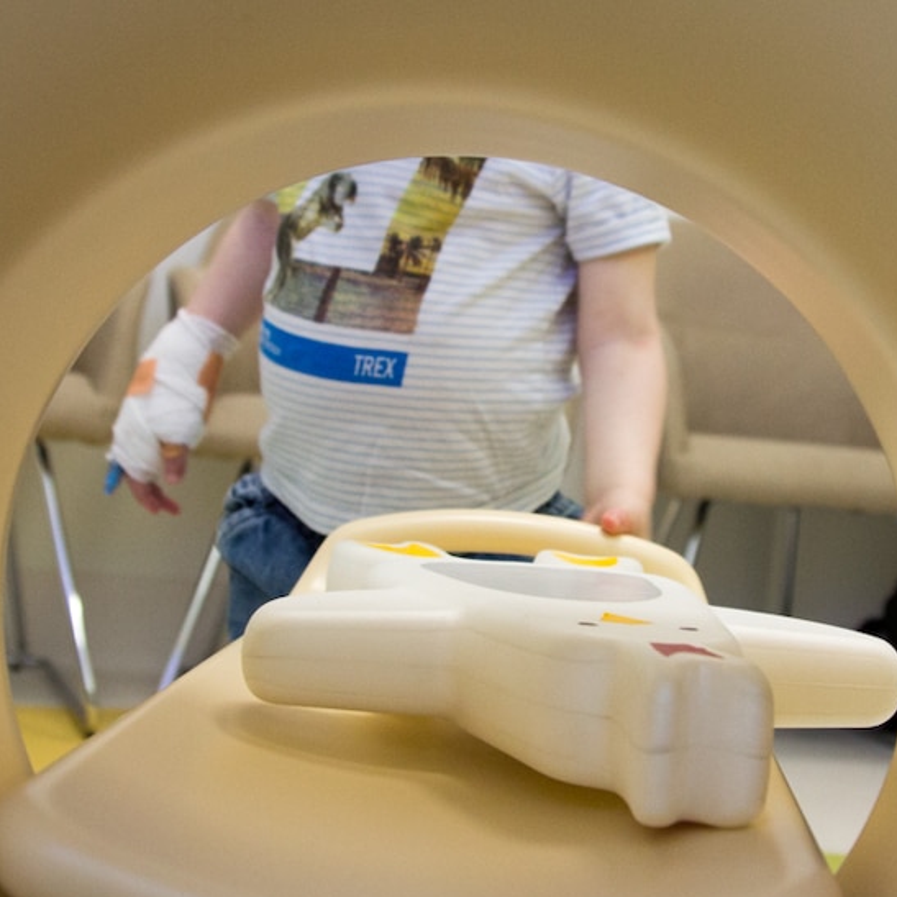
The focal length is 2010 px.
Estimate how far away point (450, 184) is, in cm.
149.4
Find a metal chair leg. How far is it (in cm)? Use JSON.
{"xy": [71, 597], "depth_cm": 231.6}
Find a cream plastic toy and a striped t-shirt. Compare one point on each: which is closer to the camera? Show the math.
Cream plastic toy: at (558, 669), depth ≈ 92.4 cm
Striped t-shirt: at (428, 332), depth ≈ 148.3 cm
Comparison: 92.4 < 148.3
Answer: cream plastic toy
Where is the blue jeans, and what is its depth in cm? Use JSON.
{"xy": [279, 548], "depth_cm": 156.2}
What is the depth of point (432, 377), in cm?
149.5
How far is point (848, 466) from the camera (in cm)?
228.3
